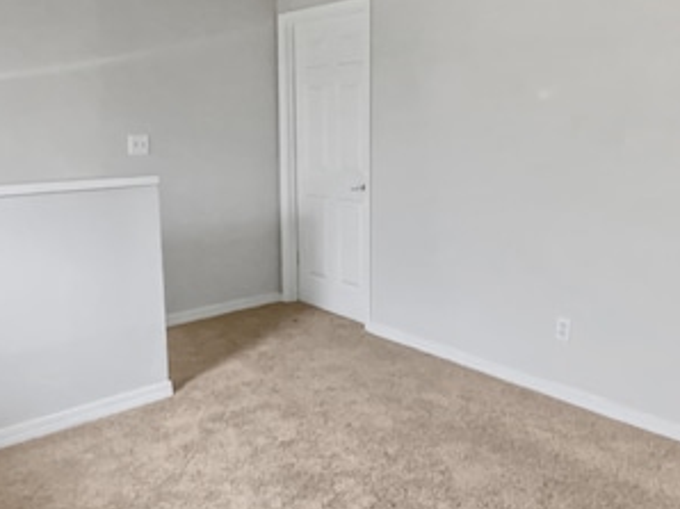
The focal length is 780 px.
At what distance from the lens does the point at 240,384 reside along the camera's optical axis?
151 inches

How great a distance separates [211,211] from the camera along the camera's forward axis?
515 centimetres

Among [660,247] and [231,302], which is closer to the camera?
[660,247]

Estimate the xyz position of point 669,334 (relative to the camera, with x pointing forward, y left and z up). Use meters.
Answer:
(3.21, -1.34, -0.33)

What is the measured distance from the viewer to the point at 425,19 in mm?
4191

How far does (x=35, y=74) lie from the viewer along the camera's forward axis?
4323 mm

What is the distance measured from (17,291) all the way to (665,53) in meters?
2.73

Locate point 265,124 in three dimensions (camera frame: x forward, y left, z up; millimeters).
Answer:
(5345, 510, 869)

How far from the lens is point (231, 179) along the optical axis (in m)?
5.22

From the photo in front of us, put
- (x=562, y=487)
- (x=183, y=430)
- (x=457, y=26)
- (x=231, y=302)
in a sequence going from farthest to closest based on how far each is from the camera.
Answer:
1. (x=231, y=302)
2. (x=457, y=26)
3. (x=183, y=430)
4. (x=562, y=487)

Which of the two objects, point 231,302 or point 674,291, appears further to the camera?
point 231,302

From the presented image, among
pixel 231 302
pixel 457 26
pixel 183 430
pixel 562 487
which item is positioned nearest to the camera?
pixel 562 487

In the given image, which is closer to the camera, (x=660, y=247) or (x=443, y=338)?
(x=660, y=247)

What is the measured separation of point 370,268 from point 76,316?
1.94 meters

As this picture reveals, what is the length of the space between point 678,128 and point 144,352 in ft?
8.05

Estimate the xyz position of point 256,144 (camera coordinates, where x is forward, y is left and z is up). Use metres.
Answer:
(5.33, 0.57, 0.73)

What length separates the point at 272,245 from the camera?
5.51 metres

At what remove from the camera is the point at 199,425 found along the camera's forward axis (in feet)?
10.9

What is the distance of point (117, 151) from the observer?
468 centimetres

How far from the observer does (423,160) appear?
4281mm

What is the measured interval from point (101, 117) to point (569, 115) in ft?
8.70

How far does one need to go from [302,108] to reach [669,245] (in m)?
2.79

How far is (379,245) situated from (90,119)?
1842 millimetres
